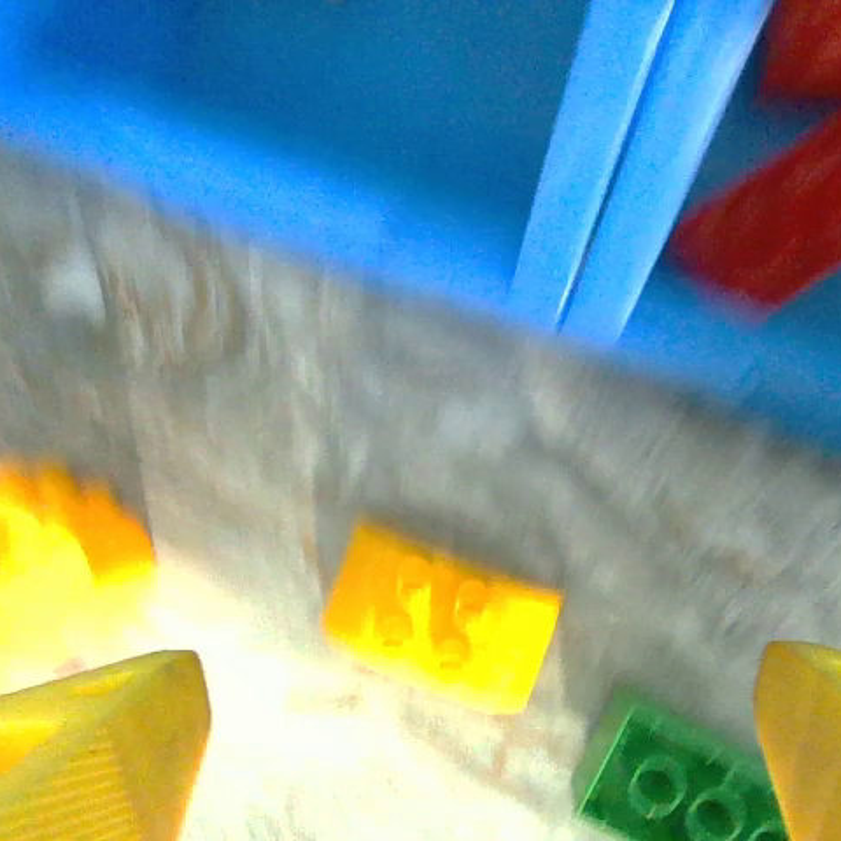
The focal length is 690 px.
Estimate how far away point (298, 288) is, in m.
0.206
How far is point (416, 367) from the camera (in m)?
0.202
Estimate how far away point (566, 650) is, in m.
0.195
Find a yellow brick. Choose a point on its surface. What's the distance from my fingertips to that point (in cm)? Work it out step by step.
Where the fingertips would meet: pixel (483, 680), depth ≈ 9.3 cm
Yellow brick: pixel (447, 626), depth ≈ 18.1 cm
Ahead = object depth − fingertip depth = 18.1 − 9.3 = 8.8 cm
Right of the fingertips ≈ -0.8 cm
Down from the fingertips ≈ 1.9 cm
Straight-line distance = √(ahead² + right² + down²) = √(8.8² + (-0.8)² + 1.9²) = 9.0 cm
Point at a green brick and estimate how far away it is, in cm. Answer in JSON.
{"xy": [657, 778], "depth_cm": 17.7}
